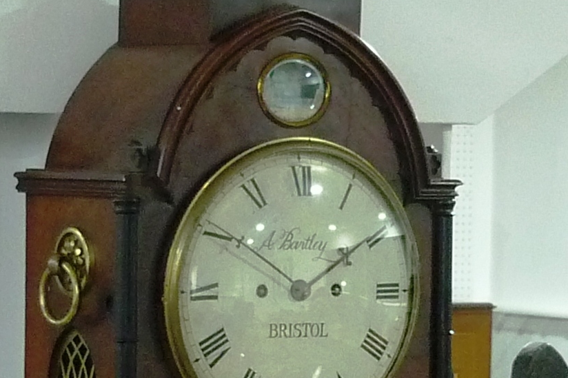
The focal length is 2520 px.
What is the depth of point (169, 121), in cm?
164.4
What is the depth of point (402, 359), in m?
1.738
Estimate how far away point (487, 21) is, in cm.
197.6
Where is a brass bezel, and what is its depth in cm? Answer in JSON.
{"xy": [175, 276], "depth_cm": 164.9}
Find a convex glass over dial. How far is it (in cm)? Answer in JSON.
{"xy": [290, 290], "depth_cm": 169.0}
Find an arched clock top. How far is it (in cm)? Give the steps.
Position in the image: (338, 67)
Opposite edges: (194, 67), (416, 121)
Size in the image = √((416 - 194)² + (121 - 67)²) = 228 px
Actual size ≈ 15.4 cm
Depth = focal length · actual size / size in the image = 2520 · 15.4 / 228 = 170.2 cm
